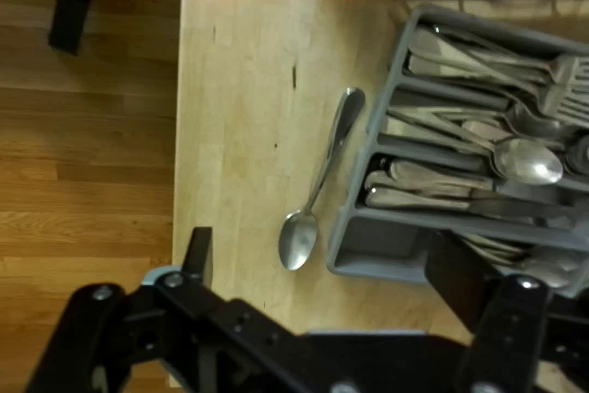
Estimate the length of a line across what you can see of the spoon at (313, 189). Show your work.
Actual size ~ 19.4 cm
Edge pixels: (286, 268), (350, 88)
Apparent size = sqrt((350 - 286)**2 + (268 - 88)**2) = 191 px
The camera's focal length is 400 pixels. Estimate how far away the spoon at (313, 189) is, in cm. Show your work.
Distance = focal length * actual size / apparent size = 400 * 19.4 / 191 = 40.6 cm
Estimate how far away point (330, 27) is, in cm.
35.3
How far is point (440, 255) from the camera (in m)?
0.149
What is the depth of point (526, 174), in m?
0.384
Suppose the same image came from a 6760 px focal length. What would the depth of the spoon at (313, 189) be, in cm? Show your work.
Distance = focal length * actual size / apparent size = 6760 * 19.4 / 191 = 686.6 cm
